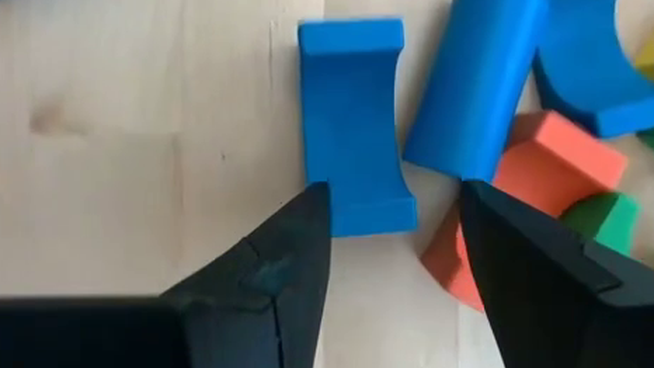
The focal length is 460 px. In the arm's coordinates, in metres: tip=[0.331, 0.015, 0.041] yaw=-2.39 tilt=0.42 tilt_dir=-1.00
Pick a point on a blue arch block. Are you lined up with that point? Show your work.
Blue arch block: pixel (352, 122)
Where the gripper would land: (375, 200)
Offset right in the image ≈ -0.006 m
Offset up in the image ≈ 0.022 m
Image right, in the arm's axes = (cos(yaw), sin(yaw)) = (cos(-2.39), sin(-2.39)) = (-0.731, -0.683)
Image up, in the arm's axes = (-sin(yaw), cos(yaw)) = (0.683, -0.731)
Move = offset right × image right + offset up × image up = -0.006 × (-0.731, -0.683) + 0.022 × (0.683, -0.731) = (0.019, -0.012) m
Target = tip + move = (0.331, 0.015) + (0.019, -0.012) = (0.350, 0.003) m
Distance to move = √(0.019² + (-0.012)²) = 0.022 m
Lined up (within 0.02 m)? 0.022 ≥ 0.02, so no
